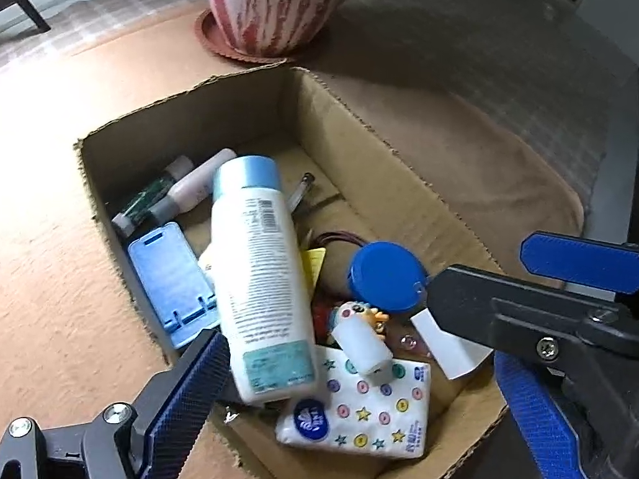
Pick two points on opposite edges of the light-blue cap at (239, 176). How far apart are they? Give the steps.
Physical span ≈ 4.4 cm
Edges: (213, 180), (278, 171)
Span in pixels = sqrt((278 - 213)^2 + (180 - 171)^2) = 66 px
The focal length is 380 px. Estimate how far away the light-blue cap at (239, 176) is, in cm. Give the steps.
Depth = focal length * physical span / span in pixels = 380 * 4.4 / 66 = 25.3 cm
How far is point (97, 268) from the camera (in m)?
0.217
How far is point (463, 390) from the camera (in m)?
0.243
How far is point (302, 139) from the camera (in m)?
0.318
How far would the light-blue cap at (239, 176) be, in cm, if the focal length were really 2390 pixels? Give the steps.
Depth = focal length * physical span / span in pixels = 2390 * 4.4 / 66 = 159.3 cm
